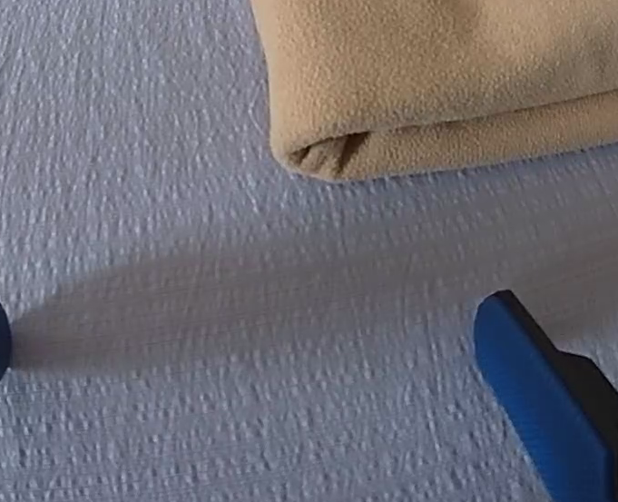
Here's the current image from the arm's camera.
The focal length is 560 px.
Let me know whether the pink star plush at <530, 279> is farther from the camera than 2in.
pink star plush not visible

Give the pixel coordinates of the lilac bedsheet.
<67, 147>

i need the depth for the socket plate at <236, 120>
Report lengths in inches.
socket plate not visible

